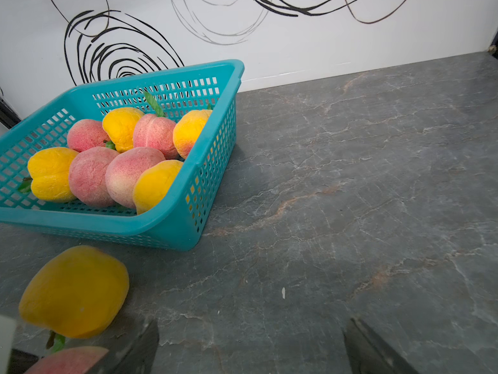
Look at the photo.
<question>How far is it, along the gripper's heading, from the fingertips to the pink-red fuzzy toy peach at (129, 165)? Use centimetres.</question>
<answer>17.5 centimetres</answer>
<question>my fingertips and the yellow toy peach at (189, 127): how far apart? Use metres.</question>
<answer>0.242 metres</answer>
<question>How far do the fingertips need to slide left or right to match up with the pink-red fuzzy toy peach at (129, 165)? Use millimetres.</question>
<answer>153 millimetres left</answer>
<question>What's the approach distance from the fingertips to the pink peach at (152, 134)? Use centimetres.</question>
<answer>24.1 centimetres</answer>
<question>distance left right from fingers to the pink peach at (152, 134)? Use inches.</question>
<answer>5.9 inches left</answer>
